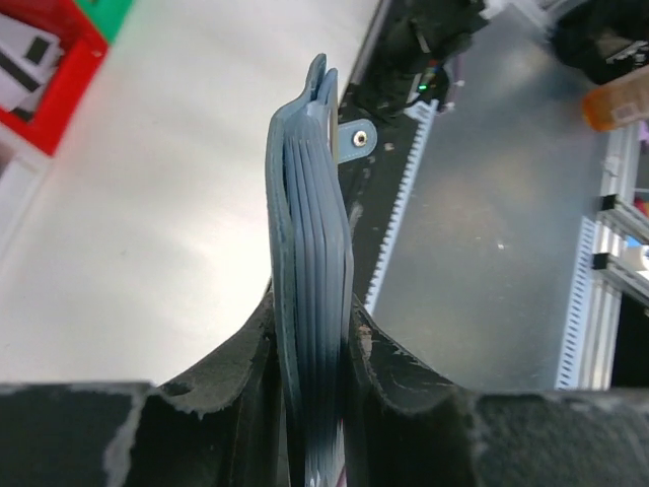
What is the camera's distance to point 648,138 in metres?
2.61

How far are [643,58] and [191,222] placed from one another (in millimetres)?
808

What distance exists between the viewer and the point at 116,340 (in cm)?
39.1

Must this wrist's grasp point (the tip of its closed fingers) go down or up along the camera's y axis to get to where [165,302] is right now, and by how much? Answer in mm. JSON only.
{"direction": "down", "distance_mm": 38}

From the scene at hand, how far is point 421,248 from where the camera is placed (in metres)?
0.57

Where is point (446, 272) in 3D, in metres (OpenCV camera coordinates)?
(0.161, 0.038, 0.581)

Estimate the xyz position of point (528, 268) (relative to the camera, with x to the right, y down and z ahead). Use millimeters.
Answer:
(304, 37, 656)

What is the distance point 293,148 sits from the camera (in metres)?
0.10

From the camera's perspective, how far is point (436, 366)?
1.805ft

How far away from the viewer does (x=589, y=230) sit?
741mm

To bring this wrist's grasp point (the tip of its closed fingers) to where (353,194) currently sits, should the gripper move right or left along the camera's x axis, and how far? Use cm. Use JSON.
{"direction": "right", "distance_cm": 3.9}

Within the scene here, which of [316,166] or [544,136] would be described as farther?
[544,136]

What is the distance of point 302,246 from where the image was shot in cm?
8.8

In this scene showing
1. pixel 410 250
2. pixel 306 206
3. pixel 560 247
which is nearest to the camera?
pixel 306 206

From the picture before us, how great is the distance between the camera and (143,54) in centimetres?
43.9

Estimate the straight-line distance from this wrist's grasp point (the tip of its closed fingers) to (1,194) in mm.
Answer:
313

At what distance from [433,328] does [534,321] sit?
194mm

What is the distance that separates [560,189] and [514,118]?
14.1 cm

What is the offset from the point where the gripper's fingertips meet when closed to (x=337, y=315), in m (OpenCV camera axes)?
(0.007, -0.004, -0.055)

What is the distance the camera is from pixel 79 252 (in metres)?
0.39

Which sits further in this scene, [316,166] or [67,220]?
[67,220]

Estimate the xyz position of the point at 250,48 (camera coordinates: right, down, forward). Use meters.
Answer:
(-0.084, -0.222, 0.497)

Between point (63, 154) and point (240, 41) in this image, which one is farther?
point (240, 41)

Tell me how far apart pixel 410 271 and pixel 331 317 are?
47.2 centimetres

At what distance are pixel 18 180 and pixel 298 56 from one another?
330 millimetres

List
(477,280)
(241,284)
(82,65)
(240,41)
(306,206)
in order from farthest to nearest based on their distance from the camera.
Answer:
(477,280), (240,41), (241,284), (82,65), (306,206)

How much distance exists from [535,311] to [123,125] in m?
0.60
